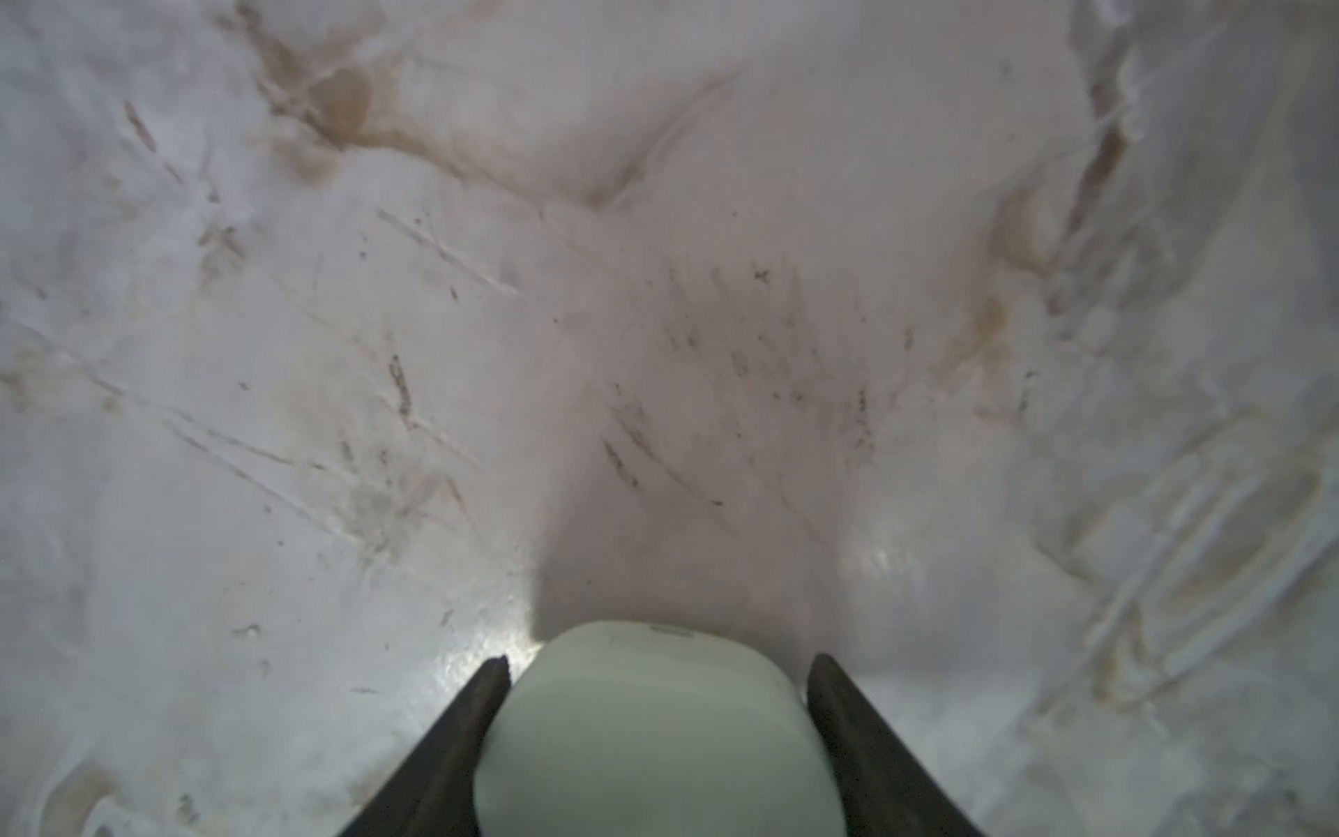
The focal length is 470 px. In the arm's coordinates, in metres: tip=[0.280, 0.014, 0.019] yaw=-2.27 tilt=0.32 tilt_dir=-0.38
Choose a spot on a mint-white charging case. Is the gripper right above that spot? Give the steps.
Mint-white charging case: pixel (653, 732)
Going straight down, the gripper lands at: (663, 682)
Error right in the image: about 0.001 m
Error up in the image: about 0.010 m (measured in the arm's xy plane; from this camera angle, the point appears below the landing spot)
Image right, in the arm's axes = (cos(yaw), sin(yaw)) = (cos(-2.27), sin(-2.27)) = (-0.644, -0.765)
Image up, in the arm's axes = (-sin(yaw), cos(yaw)) = (0.765, -0.644)
Move = error right * image right + error up * image up = 0.001 * (-0.644, -0.765) + 0.010 * (0.765, -0.644) = (0.007, -0.007) m
New position = tip + move = (0.280, 0.014) + (0.007, -0.007) = (0.287, 0.007) m
Distance to move = sqrt(0.007^2 + (-0.007)^2) = 0.010 m
Lined up (within 0.02 m)? 0.010 < 0.02, so yes
